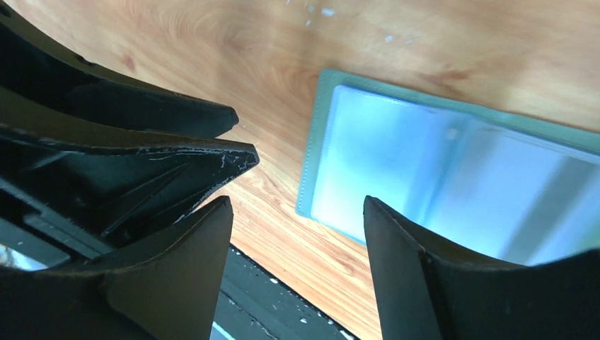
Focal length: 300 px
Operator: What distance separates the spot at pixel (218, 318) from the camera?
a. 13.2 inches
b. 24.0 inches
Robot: a
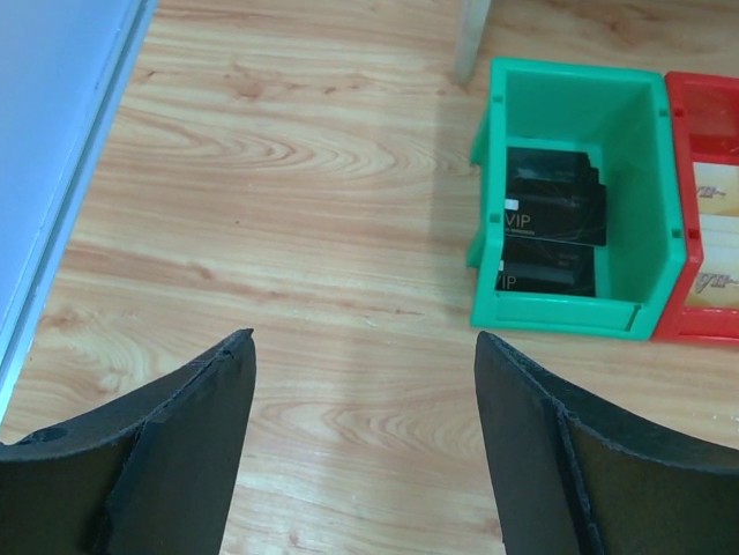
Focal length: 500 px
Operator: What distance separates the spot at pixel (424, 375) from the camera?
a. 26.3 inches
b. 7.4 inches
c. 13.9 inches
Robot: c
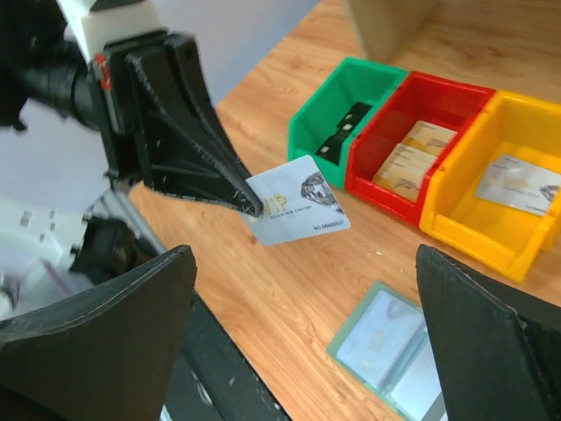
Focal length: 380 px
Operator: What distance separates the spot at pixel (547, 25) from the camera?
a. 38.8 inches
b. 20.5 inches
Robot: b
